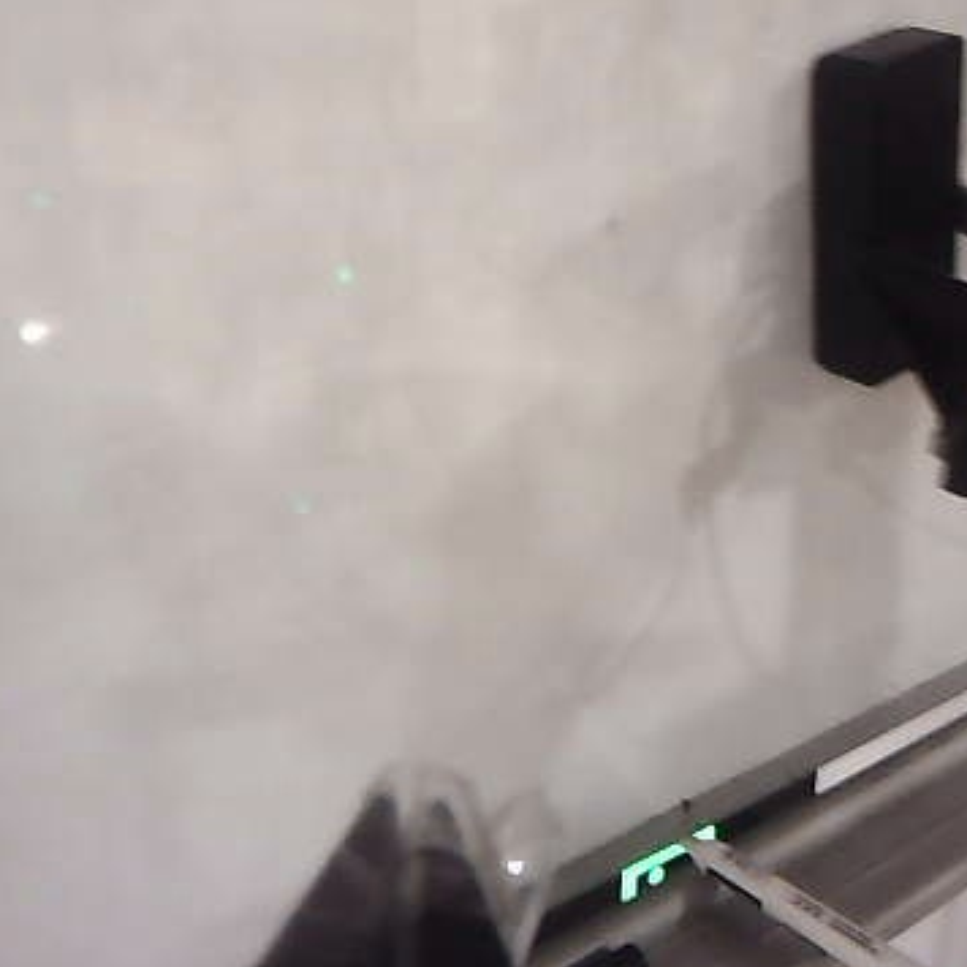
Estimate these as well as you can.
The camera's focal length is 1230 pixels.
the black eraser seen at 884,207 lateral offset from the fingertips (meters; count right as positive): 0.133
in-plane offset from the gripper axis to the marker seen at 810,924 (meters; use signs: + is right and down): [0.118, 0.345]
the glossy whiteboard seen at 175,232 lateral displacement from the fingertips (meters; positive means right): -0.082
the black eraser seen at 884,207 distance from lens (meters): 0.431
the marker seen at 810,924 depth (meters): 0.473
the glossy whiteboard seen at 175,232 approach depth from fingertips (meters): 0.227
